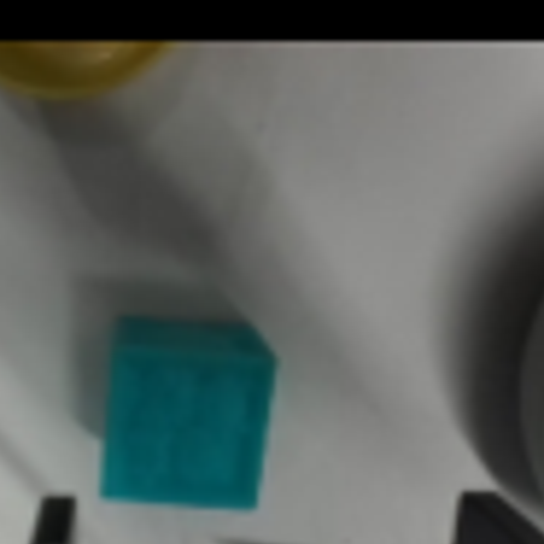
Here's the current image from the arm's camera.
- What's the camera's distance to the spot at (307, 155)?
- About 0.281 m.
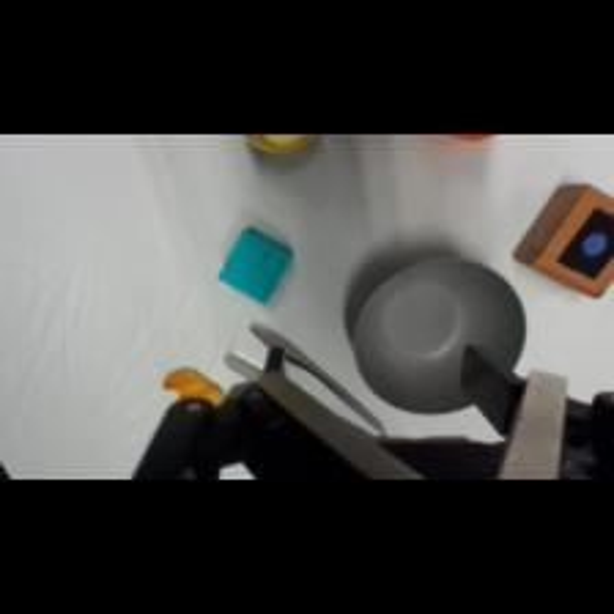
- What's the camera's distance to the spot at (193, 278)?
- About 0.384 m.
